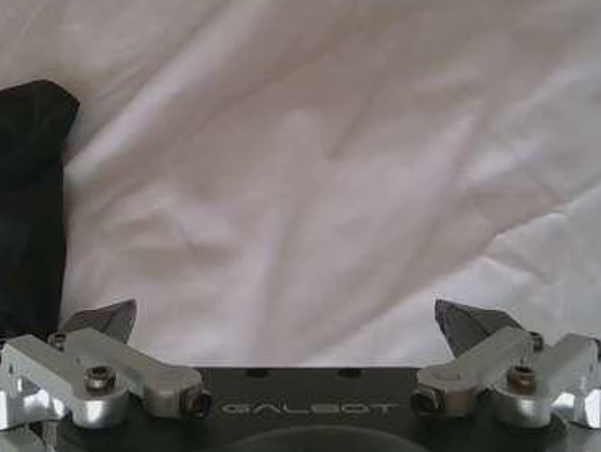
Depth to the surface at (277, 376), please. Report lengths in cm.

13.8 centimeters

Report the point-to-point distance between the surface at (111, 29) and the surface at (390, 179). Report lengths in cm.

36.0 centimeters

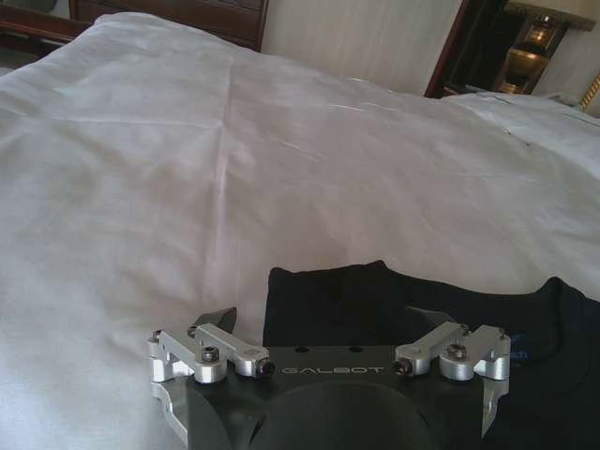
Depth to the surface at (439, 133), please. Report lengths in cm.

75.3 centimeters

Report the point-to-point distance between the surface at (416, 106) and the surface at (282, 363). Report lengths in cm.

102.6 centimeters

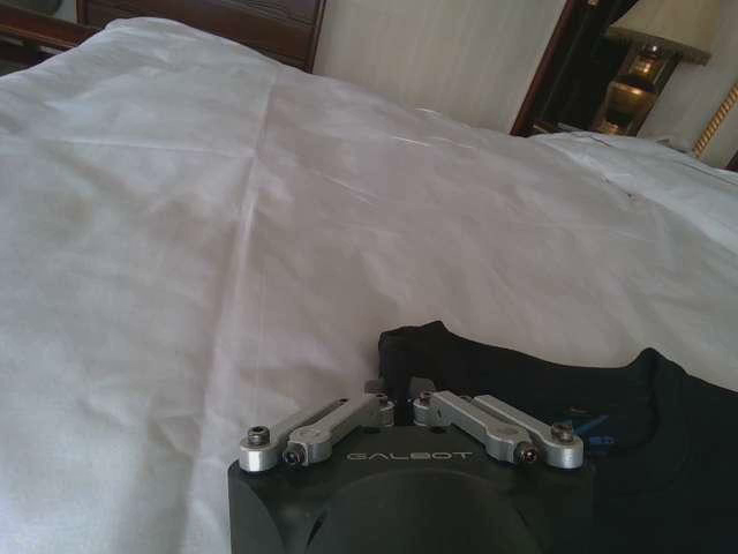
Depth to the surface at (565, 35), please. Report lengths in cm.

298.0 centimeters

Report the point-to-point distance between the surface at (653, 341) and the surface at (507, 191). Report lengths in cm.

32.9 centimeters

